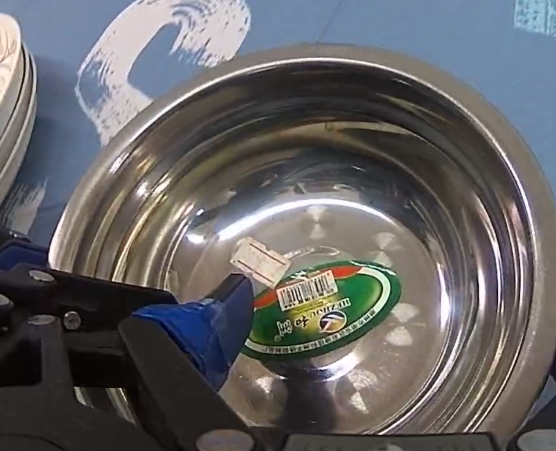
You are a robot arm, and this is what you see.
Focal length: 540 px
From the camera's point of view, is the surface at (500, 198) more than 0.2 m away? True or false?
false
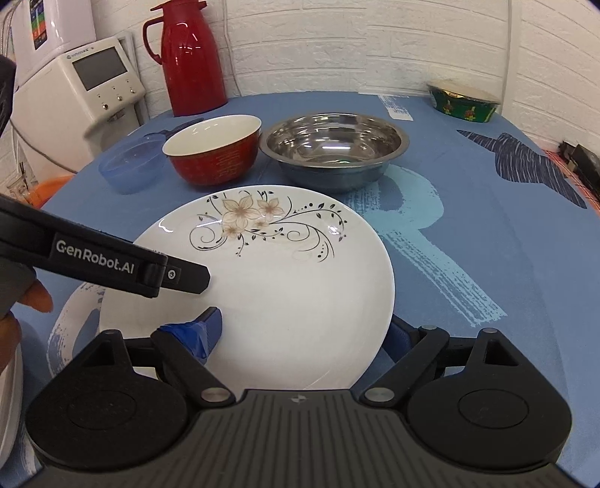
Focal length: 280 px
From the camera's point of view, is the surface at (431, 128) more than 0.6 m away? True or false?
false
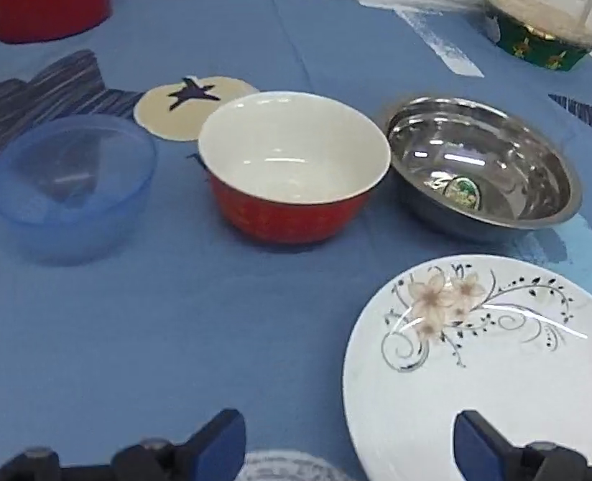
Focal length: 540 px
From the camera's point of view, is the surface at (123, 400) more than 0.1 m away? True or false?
true
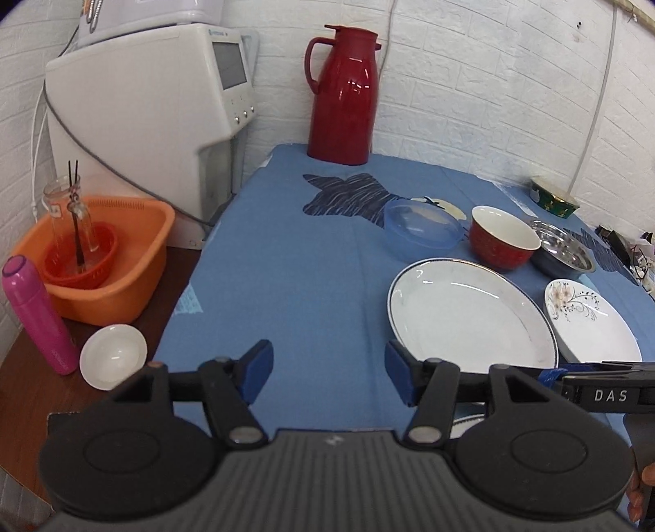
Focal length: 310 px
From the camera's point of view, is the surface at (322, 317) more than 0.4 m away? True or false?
false
